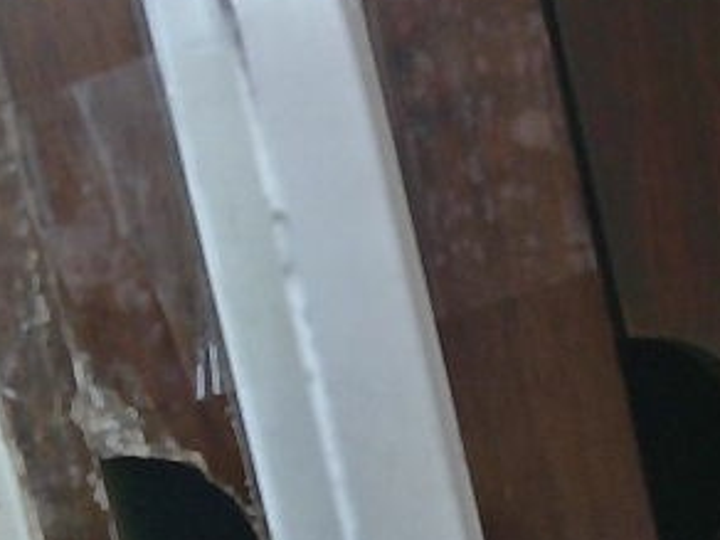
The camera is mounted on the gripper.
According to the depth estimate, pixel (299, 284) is 13.0 centimetres from the camera.
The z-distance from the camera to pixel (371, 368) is 13.0 centimetres.
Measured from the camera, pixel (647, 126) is 17.8 centimetres away.
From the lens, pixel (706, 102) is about 17.9 centimetres away.
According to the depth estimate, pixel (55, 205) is 16.4 centimetres from the camera.
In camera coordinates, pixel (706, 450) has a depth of 17.8 centimetres.
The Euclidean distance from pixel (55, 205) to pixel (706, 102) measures 9.9 centimetres.
